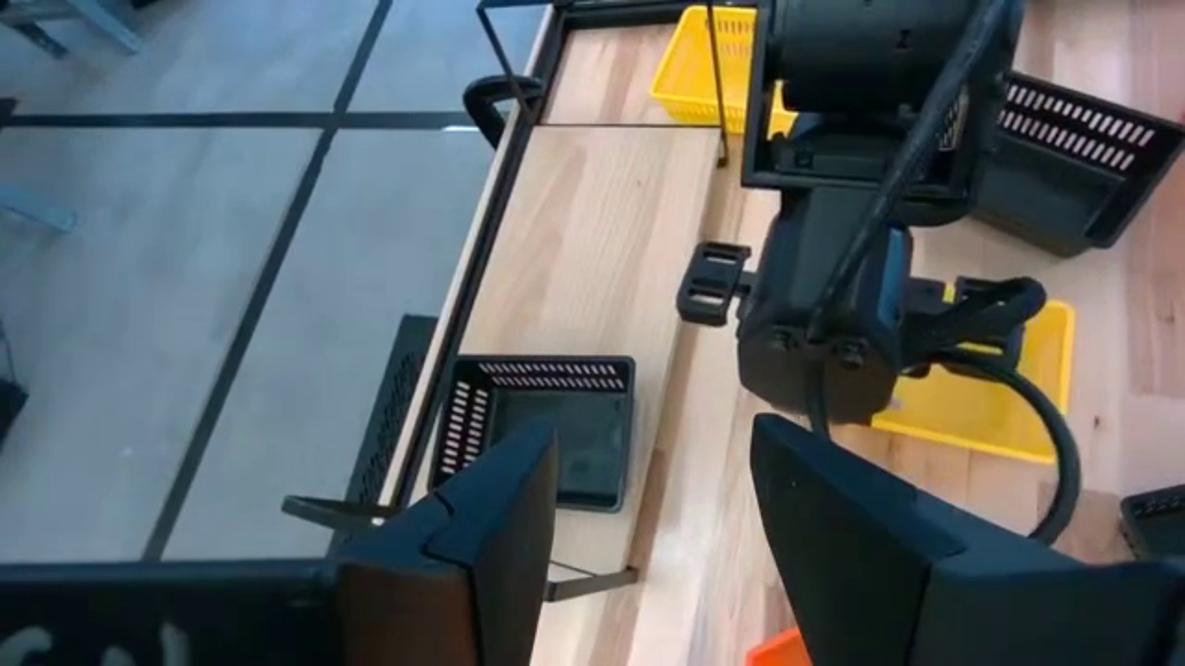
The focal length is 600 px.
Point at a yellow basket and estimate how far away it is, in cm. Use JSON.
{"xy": [680, 86], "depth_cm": 59.8}
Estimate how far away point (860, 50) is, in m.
0.19
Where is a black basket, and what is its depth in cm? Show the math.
Pixel: (1080, 163)
Edges: (1050, 249), (1099, 100)
Size in the image = sqrt((1099 - 1050)**2 + (249 - 100)**2) = 157 px
Real size ~ 12.1 cm
Distance from the camera = focal length * real size / size in the image = 600 * 12.1 / 157 = 46.2 cm
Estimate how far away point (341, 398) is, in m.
1.70
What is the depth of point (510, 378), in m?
0.51
